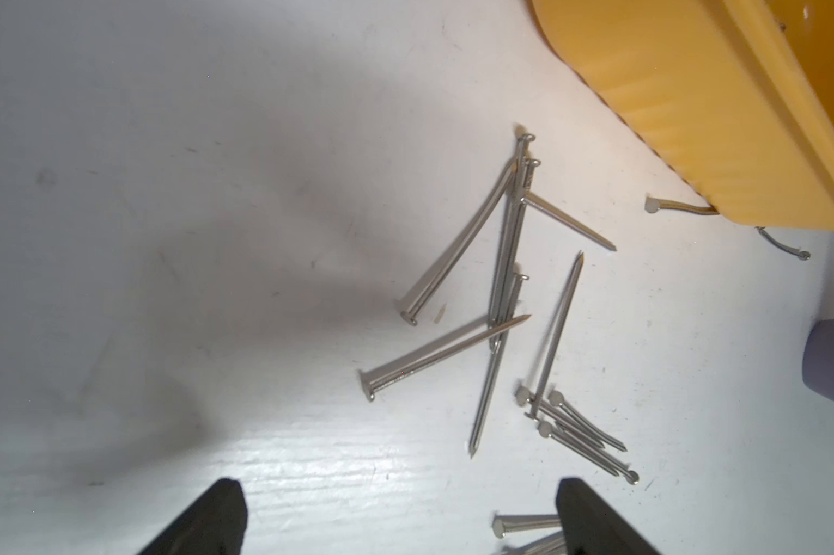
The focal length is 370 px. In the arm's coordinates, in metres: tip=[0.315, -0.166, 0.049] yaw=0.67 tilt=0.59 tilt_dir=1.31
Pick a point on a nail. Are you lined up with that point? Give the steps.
Nail: at (388, 378)
Where the gripper would land: (352, 429)
Gap right in the image ≈ 0.014 m
Gap up in the image ≈ 0.014 m
Image right, in the arm's axes = (cos(yaw), sin(yaw)) = (cos(0.67), sin(0.67)) = (0.784, 0.621)
Image up, in the arm's axes = (-sin(yaw), cos(yaw)) = (-0.621, 0.784)
Move = gap right · image right + gap up · image up = 0.014 · (0.784, 0.621) + 0.014 · (-0.621, 0.784) = (0.002, 0.020) m
Target = tip + move = (0.315, -0.166) + (0.002, 0.020) = (0.317, -0.146) m
Distance to move = √(0.002² + 0.020²) = 0.02010 m
Lined up (within 0.02 m)? 0.02010 ≥ 0.02, so no
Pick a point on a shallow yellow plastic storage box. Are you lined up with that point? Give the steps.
Shallow yellow plastic storage box: at (766, 70)
Where the gripper would land: (352, 429)
Gap right in the image ≈ 0.120 m
Gap up in the image ≈ 0.111 m
Image right, in the arm's axes = (cos(yaw), sin(yaw)) = (cos(0.67), sin(0.67)) = (0.784, 0.621)
Image up, in the arm's axes = (-sin(yaw), cos(yaw)) = (-0.621, 0.784)
Move = gap right · image right + gap up · image up = 0.120 · (0.784, 0.621) + 0.111 · (-0.621, 0.784) = (0.025, 0.162) m
Target = tip + move = (0.315, -0.166) + (0.025, 0.162) = (0.340, -0.004) m
Distance to move = √(0.025² + 0.162²) = 0.164 m
Lined up (within 0.02 m)? 0.164 ≥ 0.02, so no
